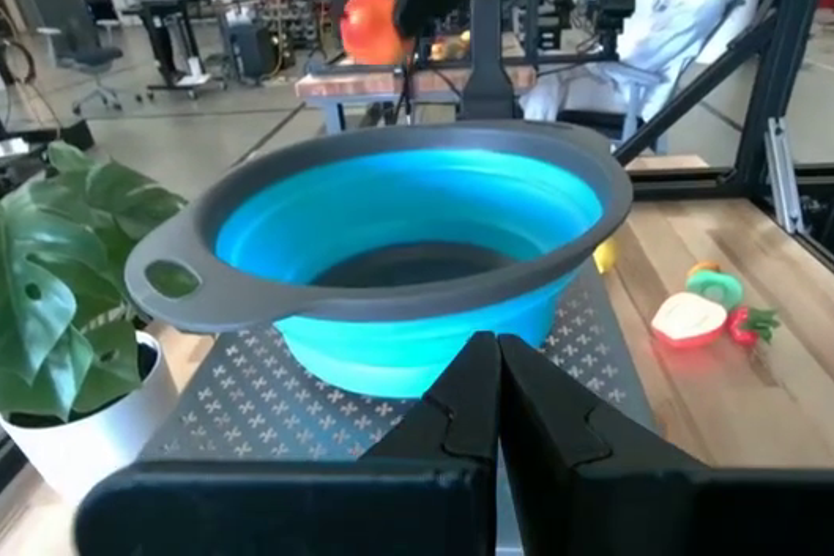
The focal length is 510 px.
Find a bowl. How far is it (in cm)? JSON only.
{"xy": [412, 226], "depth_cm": 33.4}
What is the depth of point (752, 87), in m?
0.70
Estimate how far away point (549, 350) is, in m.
0.26
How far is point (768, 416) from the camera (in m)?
0.41
